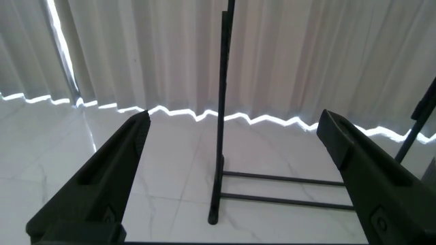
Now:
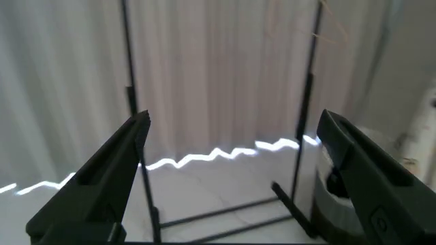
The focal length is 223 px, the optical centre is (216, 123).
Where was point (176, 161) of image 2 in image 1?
[251, 118]
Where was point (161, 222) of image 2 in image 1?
[224, 169]
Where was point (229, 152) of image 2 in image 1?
[309, 124]
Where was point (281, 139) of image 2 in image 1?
[378, 126]
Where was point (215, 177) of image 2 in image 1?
[288, 145]
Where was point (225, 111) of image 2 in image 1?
[318, 75]
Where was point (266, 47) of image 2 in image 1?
[399, 0]
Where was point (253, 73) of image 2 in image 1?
[367, 34]
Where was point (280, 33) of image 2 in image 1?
out of view
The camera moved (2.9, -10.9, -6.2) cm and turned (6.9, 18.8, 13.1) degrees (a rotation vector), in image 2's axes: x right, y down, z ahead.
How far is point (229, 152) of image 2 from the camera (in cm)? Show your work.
Match in image 1: (309, 124)
Lens distortion: small
Corrected for the turn = (309, 124) rotated by (-6.9, -18.8, -13.1) degrees = (233, 138)
Shift in y = 138 - 152 = -14 px
Pixels from centre = 138 - 123 = 15 px
Depth = (focal length * move down - pixels from centre * move ahead) / shift = (223 * (-10.9) - 15 * (-6.2)) / (-14) = (-2430.7 - (-93)) / (-14) = -2337.7 / (-14) = 167.0 cm
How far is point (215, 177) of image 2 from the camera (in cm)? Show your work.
Match in image 1: (288, 145)
Lens distortion: small
Corrected for the turn = (288, 145) rotated by (-6.9, -18.8, -13.1) degrees = (219, 162)
Shift in y = 162 - 177 = -15 px
Pixels from centre = 162 - 123 = 39 px
Depth = (focal length * move down - pixels from centre * move ahead) / shift = (223 * (-10.9) - 39 * (-6.2)) / (-15) = (-2430.7 - (-241.8)) / (-15) = -2188.9 / (-15) = 145.9 cm
